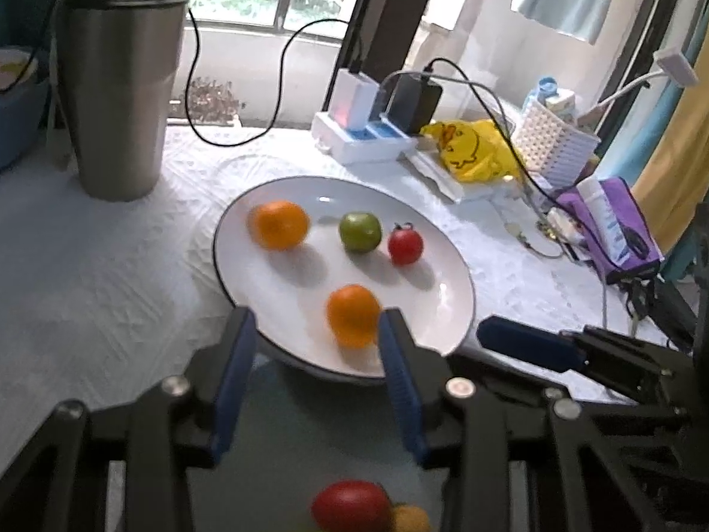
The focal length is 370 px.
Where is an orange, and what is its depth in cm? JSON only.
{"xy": [354, 311], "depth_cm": 19.1}
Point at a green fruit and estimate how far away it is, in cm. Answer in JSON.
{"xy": [361, 230], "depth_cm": 25.8}
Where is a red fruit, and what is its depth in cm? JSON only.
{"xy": [351, 509], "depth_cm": 12.0}
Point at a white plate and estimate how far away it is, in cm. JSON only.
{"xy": [287, 287], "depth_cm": 23.3}
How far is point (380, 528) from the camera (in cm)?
11.8
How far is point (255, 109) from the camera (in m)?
1.811
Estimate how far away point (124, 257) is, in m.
0.220
